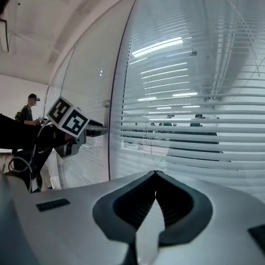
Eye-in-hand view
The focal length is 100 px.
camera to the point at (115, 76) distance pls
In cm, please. roughly 39.6 cm
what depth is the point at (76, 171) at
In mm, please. roughly 695 mm
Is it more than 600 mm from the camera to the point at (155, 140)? no
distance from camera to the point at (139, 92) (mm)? roughly 324 mm
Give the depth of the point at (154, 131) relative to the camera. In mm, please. roughly 288 mm
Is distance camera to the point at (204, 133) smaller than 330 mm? yes
